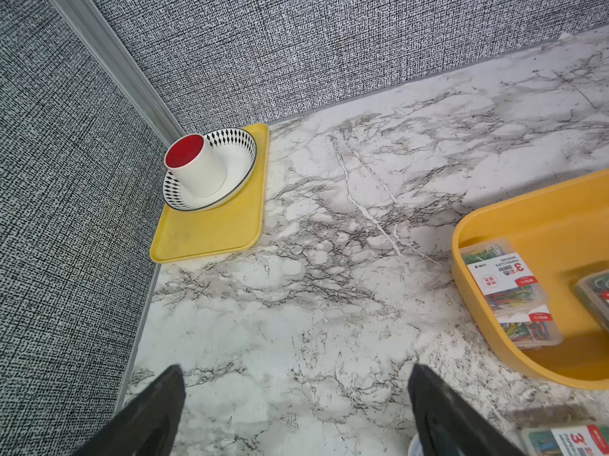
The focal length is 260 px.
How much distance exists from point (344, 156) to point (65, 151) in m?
0.45

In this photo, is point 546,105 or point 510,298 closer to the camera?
point 510,298

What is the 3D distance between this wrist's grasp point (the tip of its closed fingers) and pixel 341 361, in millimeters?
228

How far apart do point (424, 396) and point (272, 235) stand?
1.135ft

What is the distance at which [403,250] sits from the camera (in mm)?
346

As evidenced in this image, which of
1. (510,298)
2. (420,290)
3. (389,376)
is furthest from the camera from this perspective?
(420,290)

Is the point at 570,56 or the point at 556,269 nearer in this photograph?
the point at 556,269

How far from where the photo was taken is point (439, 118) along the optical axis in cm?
44.7

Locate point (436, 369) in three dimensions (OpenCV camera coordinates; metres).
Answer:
(0.137, 0.140, 0.272)

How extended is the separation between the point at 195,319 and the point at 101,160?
0.32 m

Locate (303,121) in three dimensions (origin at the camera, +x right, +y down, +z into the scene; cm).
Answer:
(-0.2, -20.8, 53.9)

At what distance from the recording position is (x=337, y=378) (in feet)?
0.95

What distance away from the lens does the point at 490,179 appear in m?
0.37

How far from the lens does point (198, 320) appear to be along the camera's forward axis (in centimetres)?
36.6

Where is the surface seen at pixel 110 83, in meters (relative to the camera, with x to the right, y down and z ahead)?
(-0.375, -0.261, 0.479)

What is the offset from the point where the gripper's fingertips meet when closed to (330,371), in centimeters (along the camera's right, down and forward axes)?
(3.4, 10.4, 20.0)

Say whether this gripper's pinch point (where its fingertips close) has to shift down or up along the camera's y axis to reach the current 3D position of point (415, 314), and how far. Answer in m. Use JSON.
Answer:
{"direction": "down", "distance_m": 0.043}

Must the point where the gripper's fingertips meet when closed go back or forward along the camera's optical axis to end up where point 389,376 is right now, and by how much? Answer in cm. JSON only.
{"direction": "forward", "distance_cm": 18.4}

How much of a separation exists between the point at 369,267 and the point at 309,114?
13.70 inches

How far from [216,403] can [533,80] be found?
0.66 meters

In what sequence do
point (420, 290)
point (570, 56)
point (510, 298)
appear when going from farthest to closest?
point (570, 56) → point (420, 290) → point (510, 298)

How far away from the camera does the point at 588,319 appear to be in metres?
0.26

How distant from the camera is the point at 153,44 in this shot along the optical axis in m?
0.49

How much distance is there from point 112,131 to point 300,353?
50.0 centimetres

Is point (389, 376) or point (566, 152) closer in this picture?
point (389, 376)

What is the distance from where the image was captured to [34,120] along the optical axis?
1.128 feet

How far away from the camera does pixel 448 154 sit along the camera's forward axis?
15.98 inches
